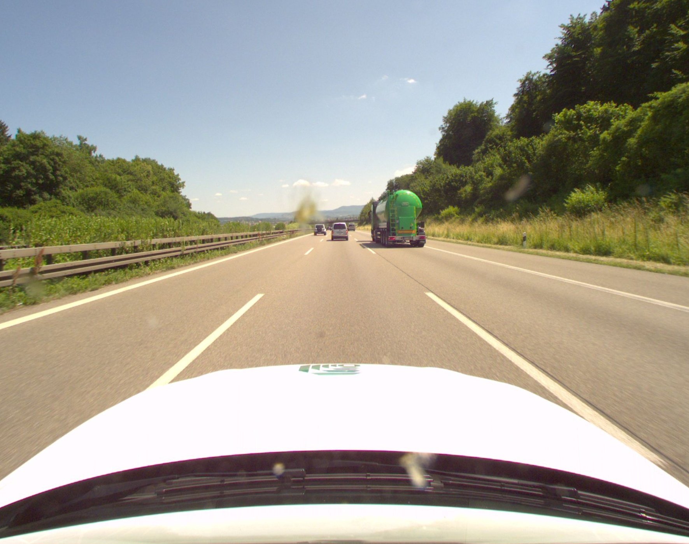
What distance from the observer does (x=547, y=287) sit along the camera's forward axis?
9015mm

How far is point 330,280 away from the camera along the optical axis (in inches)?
405

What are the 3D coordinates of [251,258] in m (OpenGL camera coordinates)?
(-4.56, 0.68, -18.13)

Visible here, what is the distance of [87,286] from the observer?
9104mm

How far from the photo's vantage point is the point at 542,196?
103ft

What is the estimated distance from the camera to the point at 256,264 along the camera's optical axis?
15.1 m

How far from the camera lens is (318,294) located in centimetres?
840

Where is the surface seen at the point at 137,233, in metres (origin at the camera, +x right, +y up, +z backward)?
(-7.19, 1.32, -12.61)

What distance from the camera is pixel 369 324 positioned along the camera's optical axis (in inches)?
230

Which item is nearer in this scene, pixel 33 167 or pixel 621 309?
pixel 621 309

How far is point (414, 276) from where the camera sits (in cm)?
1100

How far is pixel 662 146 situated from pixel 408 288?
2038cm

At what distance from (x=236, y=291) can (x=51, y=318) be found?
3510mm

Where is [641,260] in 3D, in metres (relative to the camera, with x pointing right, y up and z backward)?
(10.45, 0.47, -14.04)

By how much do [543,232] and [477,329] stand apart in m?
18.8

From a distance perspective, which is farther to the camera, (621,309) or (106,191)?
(106,191)

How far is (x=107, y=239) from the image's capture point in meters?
11.1

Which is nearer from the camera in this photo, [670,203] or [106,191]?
[670,203]

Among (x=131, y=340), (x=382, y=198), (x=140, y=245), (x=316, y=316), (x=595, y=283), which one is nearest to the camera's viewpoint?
(x=131, y=340)

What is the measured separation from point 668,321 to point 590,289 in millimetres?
2788

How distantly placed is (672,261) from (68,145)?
249ft

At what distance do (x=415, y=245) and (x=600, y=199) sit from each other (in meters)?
10.8

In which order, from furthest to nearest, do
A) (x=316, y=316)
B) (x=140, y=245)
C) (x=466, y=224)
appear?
(x=466, y=224), (x=140, y=245), (x=316, y=316)
